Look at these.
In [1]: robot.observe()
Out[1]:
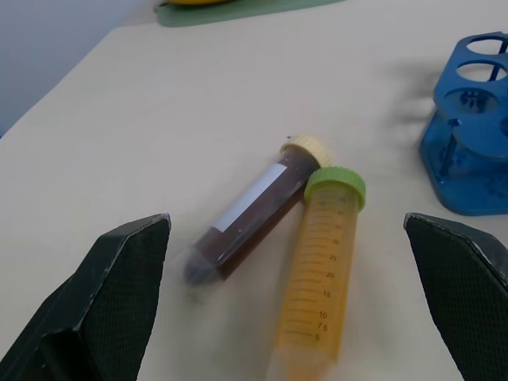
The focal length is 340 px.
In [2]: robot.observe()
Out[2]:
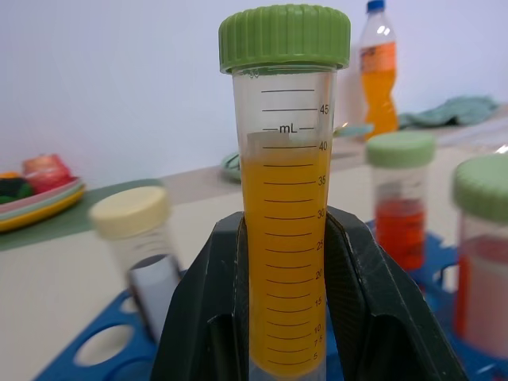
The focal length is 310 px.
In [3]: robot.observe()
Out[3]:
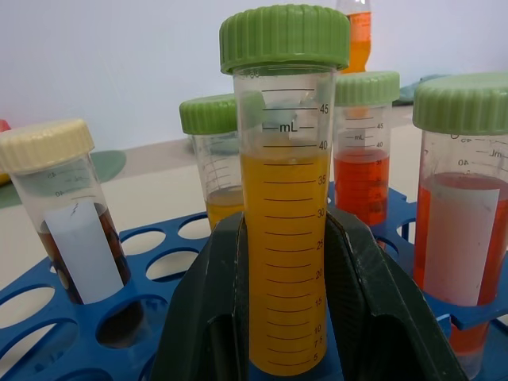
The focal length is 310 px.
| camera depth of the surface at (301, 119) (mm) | 78 |
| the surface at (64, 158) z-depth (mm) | 116 |
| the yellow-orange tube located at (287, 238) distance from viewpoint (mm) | 84 |
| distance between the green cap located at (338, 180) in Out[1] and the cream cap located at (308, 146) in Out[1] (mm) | 34 |
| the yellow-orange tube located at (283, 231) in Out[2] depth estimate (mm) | 84 |
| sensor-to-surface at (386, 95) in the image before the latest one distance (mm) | 561 |
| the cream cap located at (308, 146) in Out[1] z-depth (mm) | 208 |
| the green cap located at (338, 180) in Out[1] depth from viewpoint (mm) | 184 |
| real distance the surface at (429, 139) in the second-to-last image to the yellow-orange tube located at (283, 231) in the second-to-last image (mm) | 114 |
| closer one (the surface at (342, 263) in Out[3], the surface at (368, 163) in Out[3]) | surface at (342, 263) in Out[3] |
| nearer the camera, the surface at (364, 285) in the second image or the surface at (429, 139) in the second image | surface at (364, 285) in the second image |
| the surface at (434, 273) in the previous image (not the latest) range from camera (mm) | 173 |
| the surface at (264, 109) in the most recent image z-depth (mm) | 79 |
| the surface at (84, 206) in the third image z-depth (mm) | 127 |
